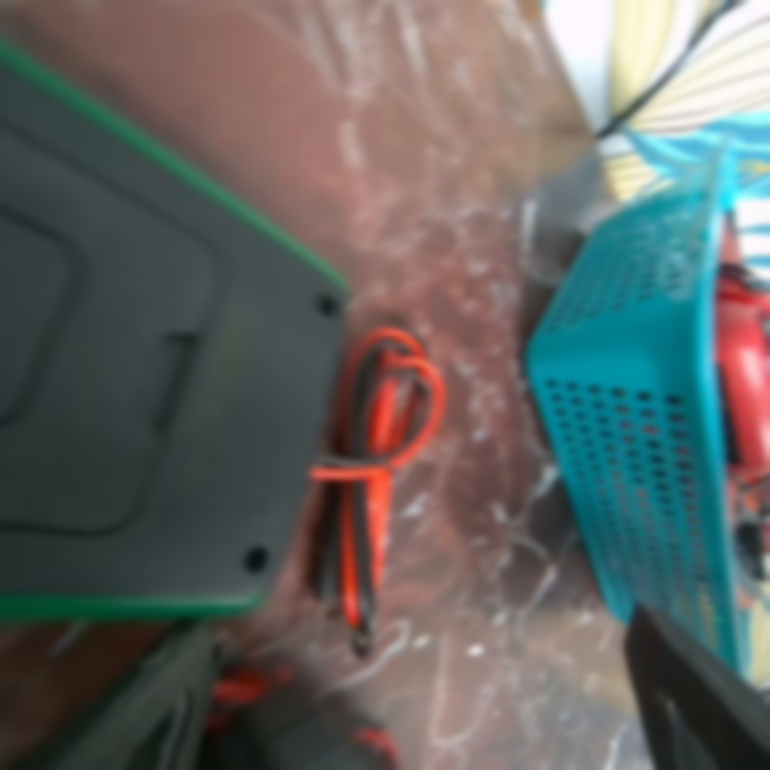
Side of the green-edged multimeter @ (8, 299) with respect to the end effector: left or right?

Left.

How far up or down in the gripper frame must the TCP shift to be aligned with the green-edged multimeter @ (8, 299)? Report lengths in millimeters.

Up 69 mm.

